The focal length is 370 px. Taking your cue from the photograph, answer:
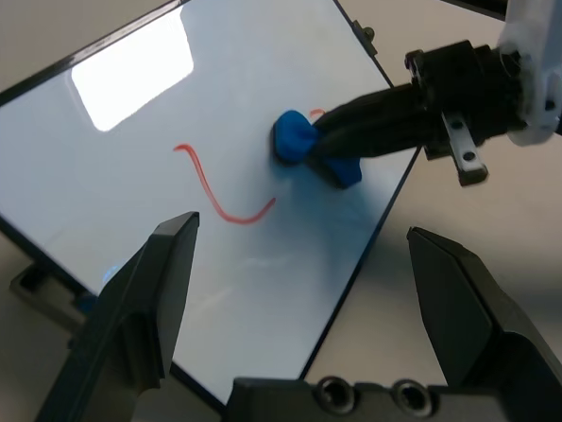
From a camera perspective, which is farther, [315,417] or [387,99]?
[387,99]

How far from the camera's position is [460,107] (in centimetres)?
22.3

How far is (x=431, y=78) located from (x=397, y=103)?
0.078 ft

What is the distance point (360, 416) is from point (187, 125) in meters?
0.179

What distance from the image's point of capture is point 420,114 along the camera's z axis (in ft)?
0.764

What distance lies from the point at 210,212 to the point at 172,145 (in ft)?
0.135

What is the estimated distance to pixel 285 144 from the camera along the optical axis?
23.7cm

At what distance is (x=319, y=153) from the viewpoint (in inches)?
10.04

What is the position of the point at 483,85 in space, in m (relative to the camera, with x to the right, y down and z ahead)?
(0.116, -0.072, 0.217)

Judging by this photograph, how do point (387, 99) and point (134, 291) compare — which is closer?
point (134, 291)

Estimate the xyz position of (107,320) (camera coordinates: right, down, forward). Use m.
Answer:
(-0.034, 0.021, 0.072)

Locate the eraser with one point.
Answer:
(298, 136)

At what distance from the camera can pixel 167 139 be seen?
0.638 feet

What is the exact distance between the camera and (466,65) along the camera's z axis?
0.222 m

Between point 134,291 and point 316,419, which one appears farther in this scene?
point 134,291

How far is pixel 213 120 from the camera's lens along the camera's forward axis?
0.215 metres

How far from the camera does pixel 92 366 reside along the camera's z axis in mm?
63
